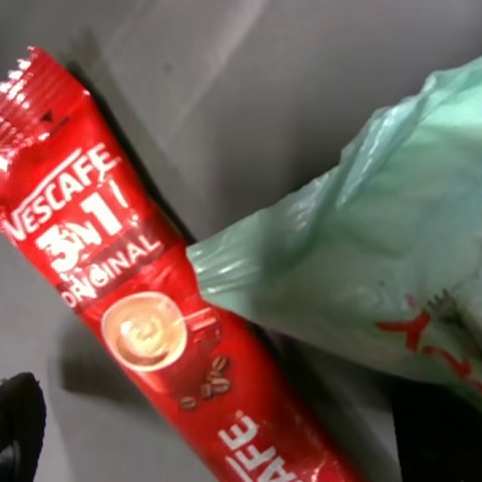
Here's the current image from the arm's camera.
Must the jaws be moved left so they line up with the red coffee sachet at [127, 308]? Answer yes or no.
Yes
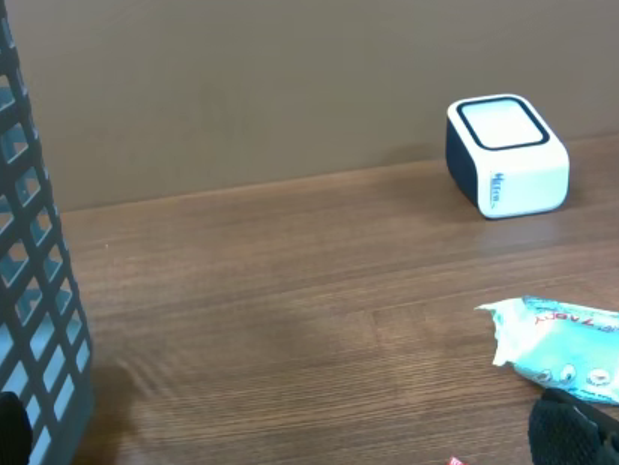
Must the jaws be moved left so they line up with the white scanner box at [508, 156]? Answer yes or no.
No
